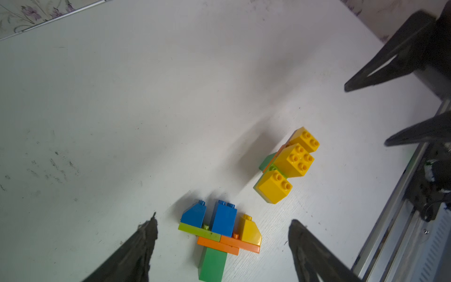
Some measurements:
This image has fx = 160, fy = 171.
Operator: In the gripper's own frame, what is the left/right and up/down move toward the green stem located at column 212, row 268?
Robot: Left: 14 millimetres, then down: 164 millimetres.
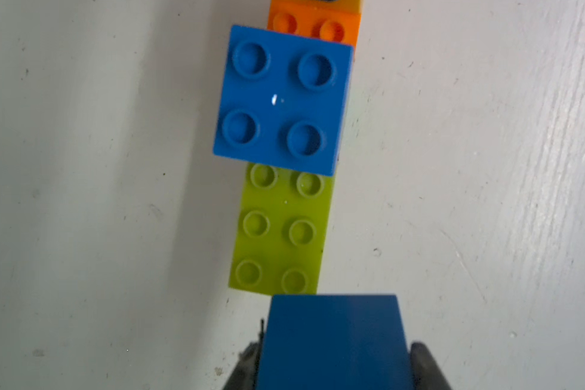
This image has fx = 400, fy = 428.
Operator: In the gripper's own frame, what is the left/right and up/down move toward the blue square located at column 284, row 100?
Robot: Left: 16 millimetres, then up: 45 millimetres.
